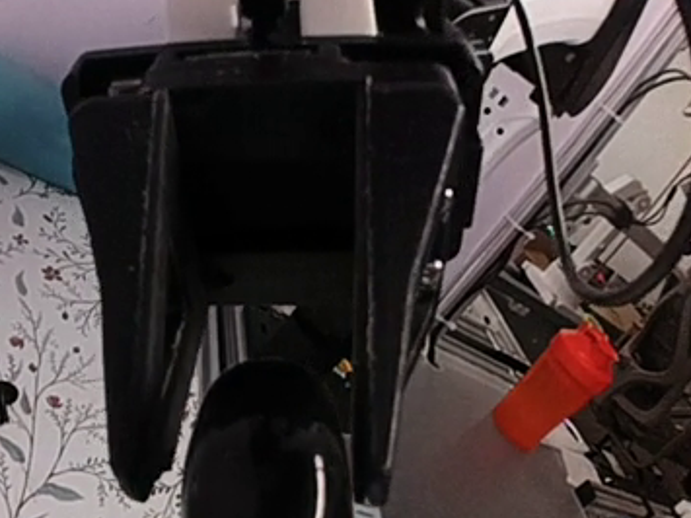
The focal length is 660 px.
**Question:** Is the spot at <308, 283> more in the foreground than the spot at <275, 78>?
**Answer:** No.

**Question:** Which is closer to where the photo was taken from, the spot at <72, 246> or the spot at <181, 65>?
**Answer:** The closer one is the spot at <181, 65>.

**Question:** What is the distance between the camera and the spot at <641, 472>?
**Answer:** It's roughly 2574 millimetres from the lens.

**Question:** I'd like the distance from the camera to the spot at <392, 298>.
**Answer:** It's roughly 113 millimetres from the lens.

**Question:** Need depth of the spot at <104, 281> from the camera.
**Answer:** I'd estimate 112 millimetres.

